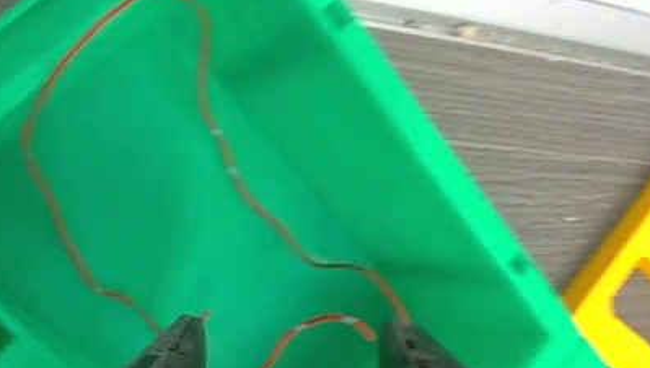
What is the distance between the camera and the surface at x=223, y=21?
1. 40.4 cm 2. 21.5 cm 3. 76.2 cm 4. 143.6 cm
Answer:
2. 21.5 cm
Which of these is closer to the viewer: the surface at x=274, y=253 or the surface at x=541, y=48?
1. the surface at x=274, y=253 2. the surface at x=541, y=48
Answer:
1. the surface at x=274, y=253
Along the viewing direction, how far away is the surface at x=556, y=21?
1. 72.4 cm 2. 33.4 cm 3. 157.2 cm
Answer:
2. 33.4 cm
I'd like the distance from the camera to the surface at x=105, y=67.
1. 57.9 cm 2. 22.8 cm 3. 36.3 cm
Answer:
2. 22.8 cm
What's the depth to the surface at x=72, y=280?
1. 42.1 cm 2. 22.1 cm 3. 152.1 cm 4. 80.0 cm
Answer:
2. 22.1 cm
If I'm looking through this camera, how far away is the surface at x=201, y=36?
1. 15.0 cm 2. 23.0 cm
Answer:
2. 23.0 cm
